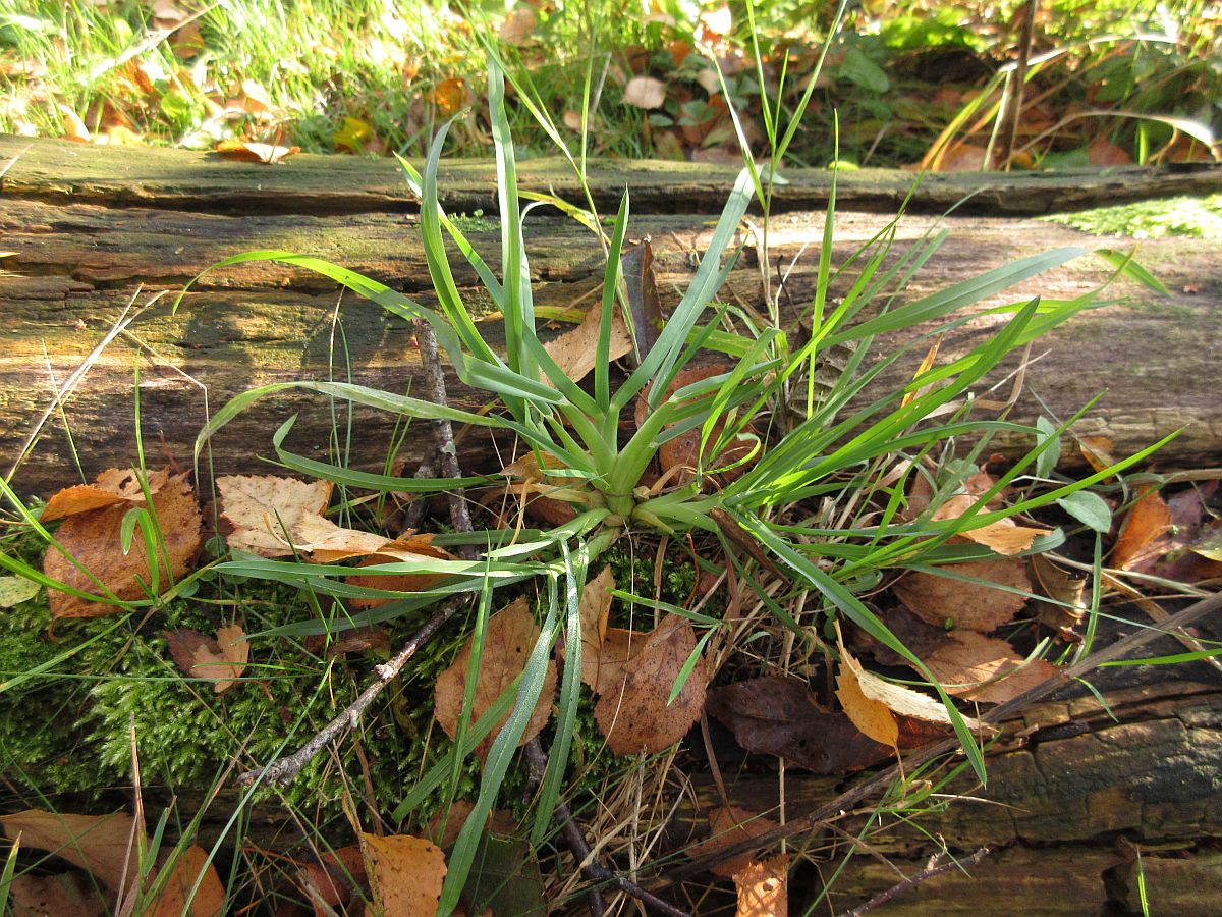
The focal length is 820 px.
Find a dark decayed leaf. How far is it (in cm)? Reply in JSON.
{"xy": [792, 726], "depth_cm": 27.2}
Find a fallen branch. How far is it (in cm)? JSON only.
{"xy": [444, 429], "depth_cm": 29.5}
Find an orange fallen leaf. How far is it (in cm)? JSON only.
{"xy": [495, 675], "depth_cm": 26.7}
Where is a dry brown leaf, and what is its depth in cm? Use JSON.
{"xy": [310, 531], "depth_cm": 26.6}
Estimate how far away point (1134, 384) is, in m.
0.341
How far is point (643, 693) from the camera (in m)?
0.267
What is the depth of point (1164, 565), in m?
0.307
